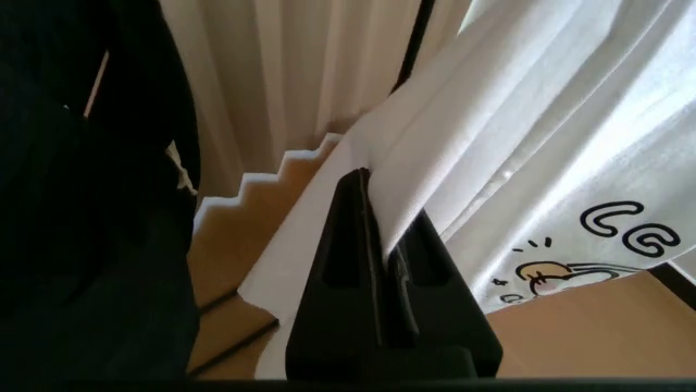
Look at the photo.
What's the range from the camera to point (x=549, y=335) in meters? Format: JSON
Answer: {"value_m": 1.26}
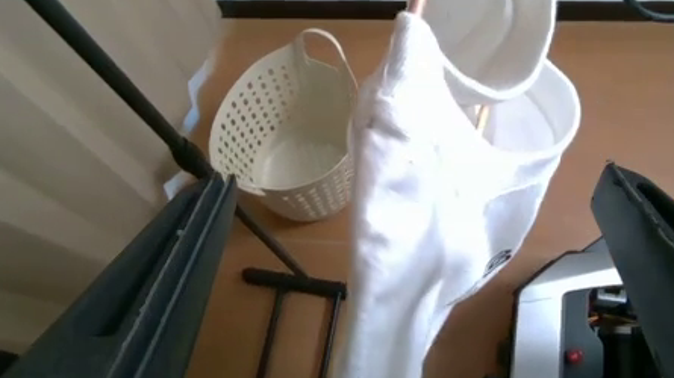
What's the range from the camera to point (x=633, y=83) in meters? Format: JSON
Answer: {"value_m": 1.45}
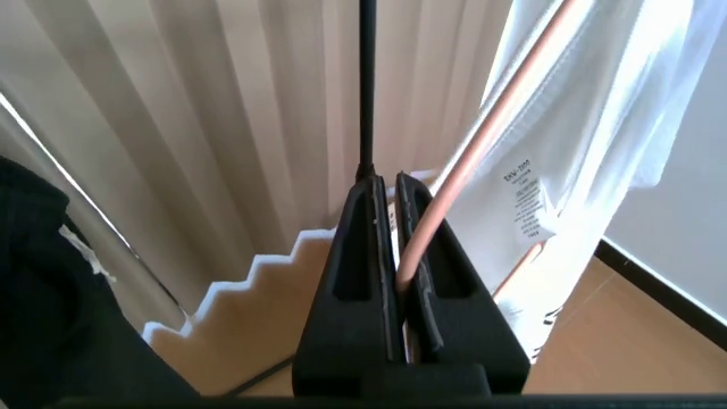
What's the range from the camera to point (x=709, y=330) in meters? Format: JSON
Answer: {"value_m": 1.22}
